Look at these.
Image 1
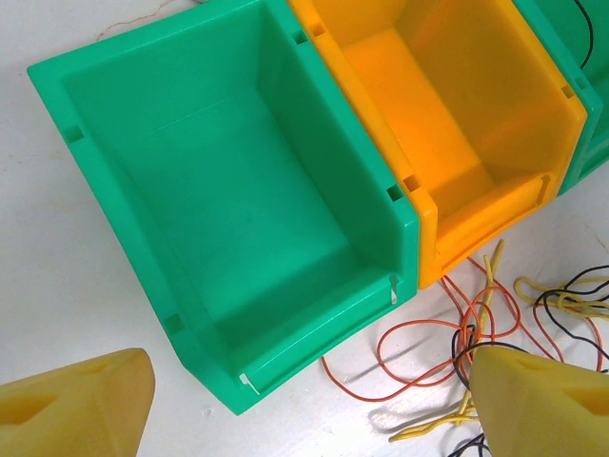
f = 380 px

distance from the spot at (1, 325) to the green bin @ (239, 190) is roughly 0.150 m
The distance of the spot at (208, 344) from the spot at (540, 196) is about 0.219 m.
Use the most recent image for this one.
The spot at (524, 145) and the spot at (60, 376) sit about 0.263 m from each other.
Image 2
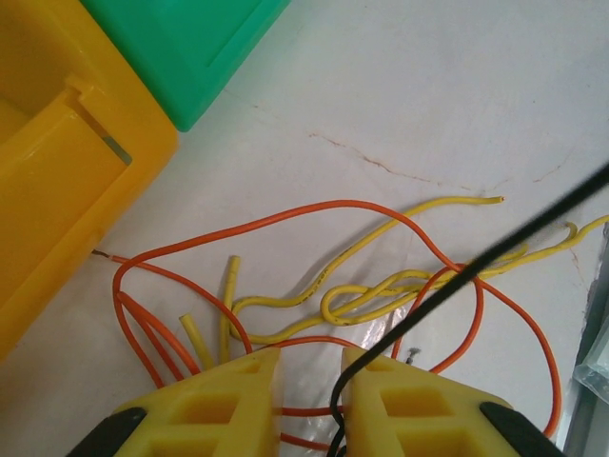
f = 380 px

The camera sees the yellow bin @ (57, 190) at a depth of 0.081 m.
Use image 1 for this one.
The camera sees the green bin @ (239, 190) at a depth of 0.237 m.
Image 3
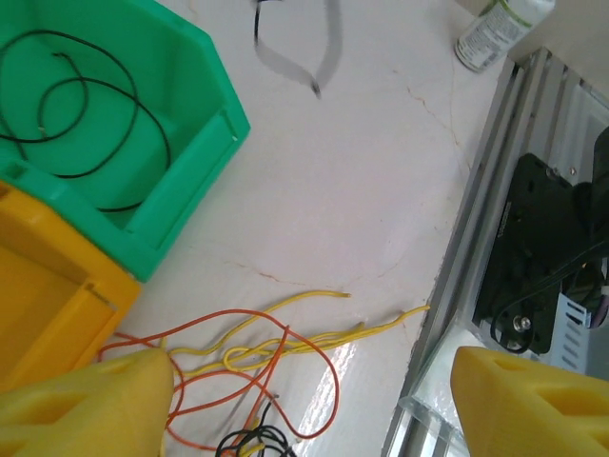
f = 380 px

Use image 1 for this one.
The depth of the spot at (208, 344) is 0.168 m.
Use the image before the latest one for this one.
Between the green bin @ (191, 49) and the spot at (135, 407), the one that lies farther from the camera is the green bin @ (191, 49).
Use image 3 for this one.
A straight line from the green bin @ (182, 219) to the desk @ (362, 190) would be 0.150 m long.
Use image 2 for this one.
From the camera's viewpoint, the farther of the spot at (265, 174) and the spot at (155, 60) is the spot at (265, 174).
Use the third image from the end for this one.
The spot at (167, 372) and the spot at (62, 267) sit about 0.086 m from each other.
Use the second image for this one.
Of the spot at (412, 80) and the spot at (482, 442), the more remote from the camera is the spot at (412, 80).
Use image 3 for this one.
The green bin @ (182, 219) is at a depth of 0.204 m.
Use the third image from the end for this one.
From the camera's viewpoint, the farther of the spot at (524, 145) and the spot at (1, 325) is the spot at (524, 145).
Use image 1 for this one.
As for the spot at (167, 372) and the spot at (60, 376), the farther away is the spot at (167, 372).
